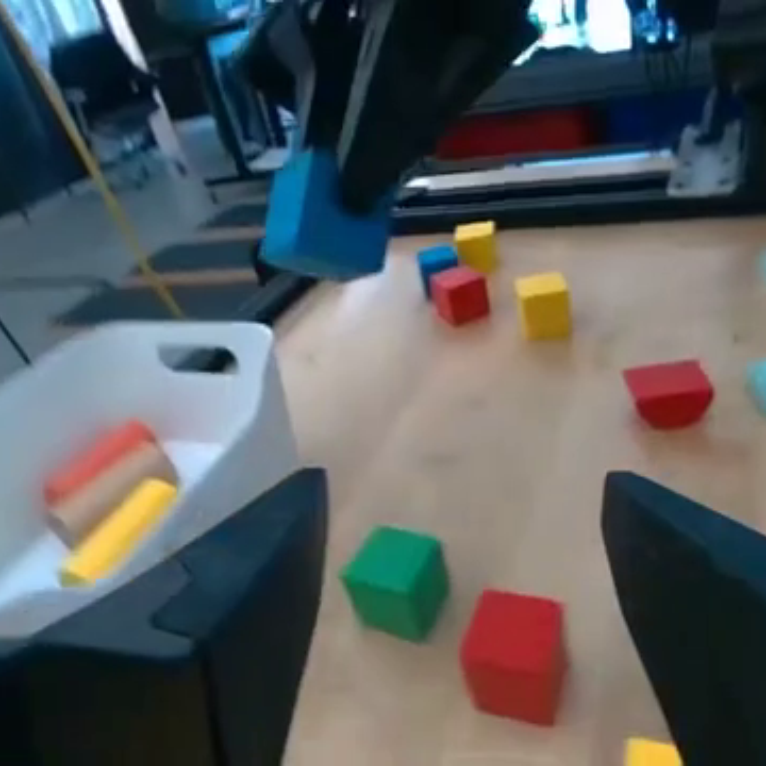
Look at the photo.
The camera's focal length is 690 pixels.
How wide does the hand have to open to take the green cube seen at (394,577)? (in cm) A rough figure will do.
4cm
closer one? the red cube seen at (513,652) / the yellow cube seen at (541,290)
the red cube
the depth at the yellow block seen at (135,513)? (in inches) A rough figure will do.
13in
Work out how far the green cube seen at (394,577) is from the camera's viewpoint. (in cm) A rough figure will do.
26cm
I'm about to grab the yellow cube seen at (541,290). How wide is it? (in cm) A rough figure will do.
3cm
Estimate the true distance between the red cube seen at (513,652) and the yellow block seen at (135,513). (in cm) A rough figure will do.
19cm
